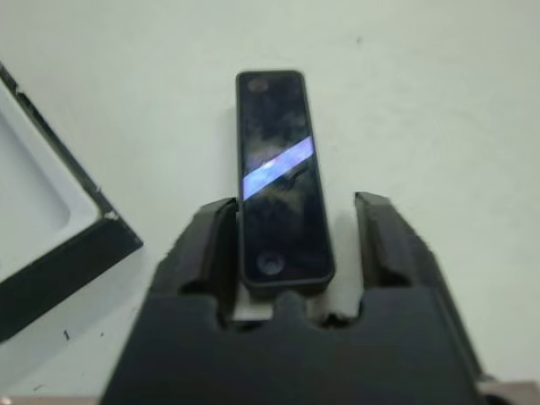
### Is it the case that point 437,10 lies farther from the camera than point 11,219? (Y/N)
Y.

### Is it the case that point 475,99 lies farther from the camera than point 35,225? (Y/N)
Y.

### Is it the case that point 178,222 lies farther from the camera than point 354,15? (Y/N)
N.

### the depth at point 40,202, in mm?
126 mm.

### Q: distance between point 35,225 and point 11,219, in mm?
9 mm.

